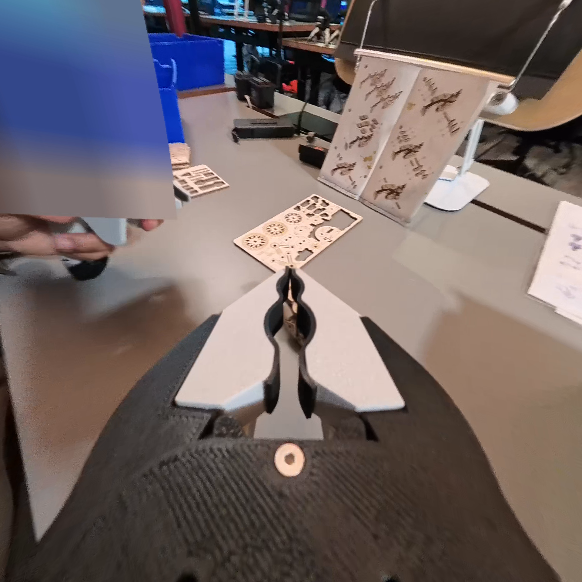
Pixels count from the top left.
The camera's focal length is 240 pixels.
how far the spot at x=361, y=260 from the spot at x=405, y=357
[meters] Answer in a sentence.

distance from the spot at x=361, y=260 to the spot at x=405, y=357 is roughly 0.232 m

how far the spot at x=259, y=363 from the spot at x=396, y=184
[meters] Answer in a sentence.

distance from the spot at x=259, y=363 to the spot at x=396, y=184 is roughly 0.351 m

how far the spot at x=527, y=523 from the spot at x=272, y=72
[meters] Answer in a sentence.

distance from the spot at x=527, y=523 to the spot at x=272, y=72 is roughly 0.902 m

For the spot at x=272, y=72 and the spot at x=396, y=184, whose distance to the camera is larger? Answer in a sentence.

Of the spot at x=272, y=72 and the spot at x=396, y=184, the more remote from the camera is the spot at x=272, y=72.

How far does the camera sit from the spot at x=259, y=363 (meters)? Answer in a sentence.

The spot at x=259, y=363 appears at a camera distance of 0.075 m.

